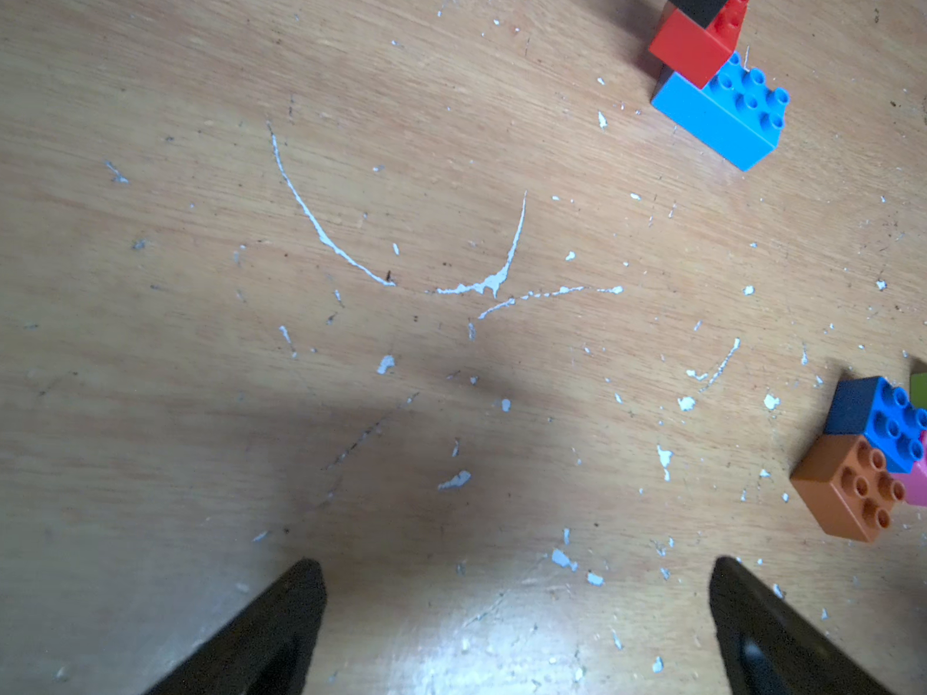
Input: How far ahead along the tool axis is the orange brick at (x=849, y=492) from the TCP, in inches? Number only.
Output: 2.5
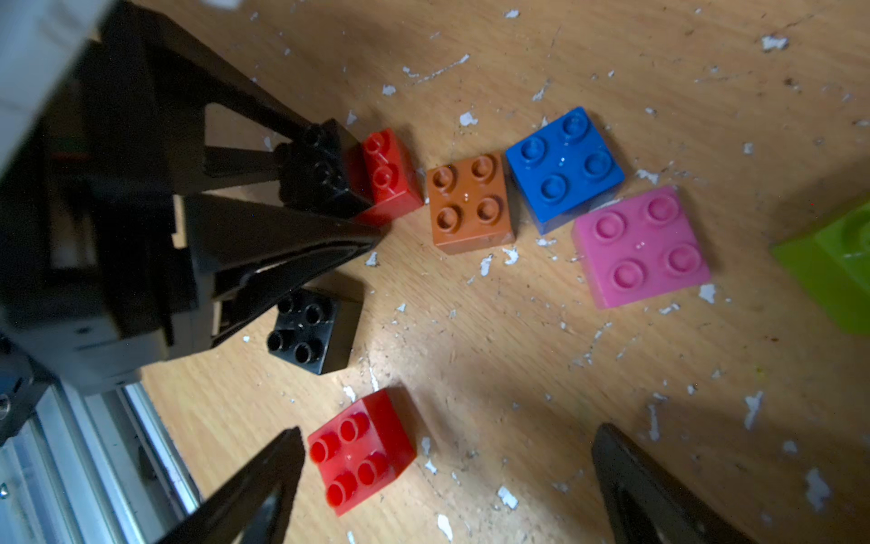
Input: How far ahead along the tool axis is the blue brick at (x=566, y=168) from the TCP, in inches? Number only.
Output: 2.0
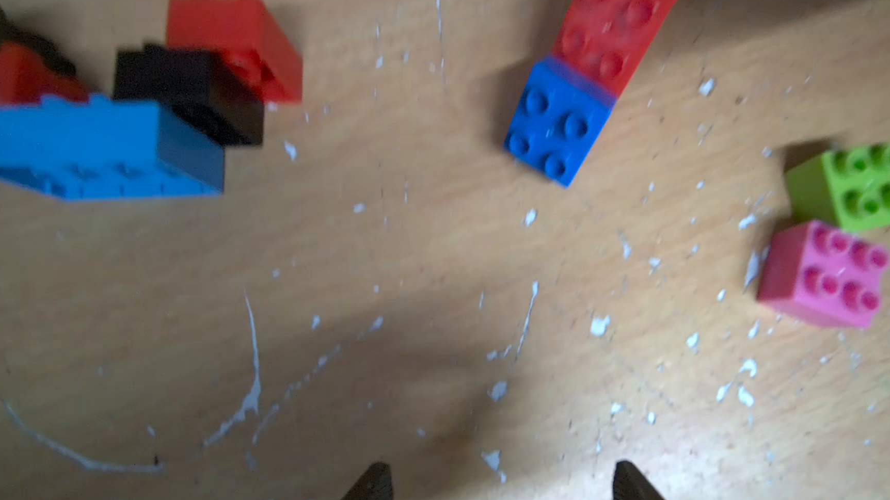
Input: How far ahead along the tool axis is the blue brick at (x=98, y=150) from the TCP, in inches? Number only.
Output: 2.3
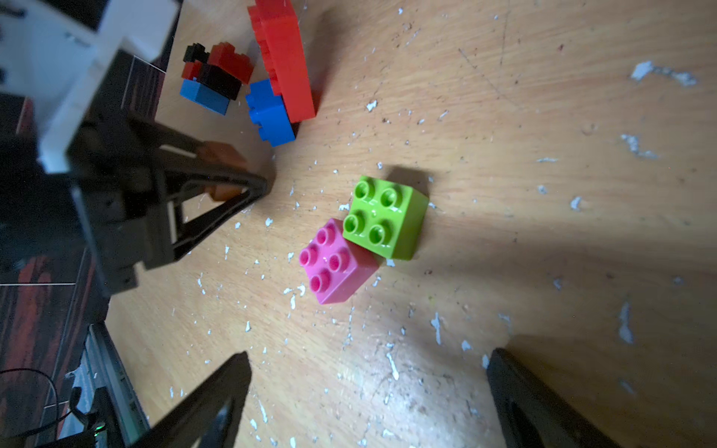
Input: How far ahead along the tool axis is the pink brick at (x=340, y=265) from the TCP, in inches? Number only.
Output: 1.4
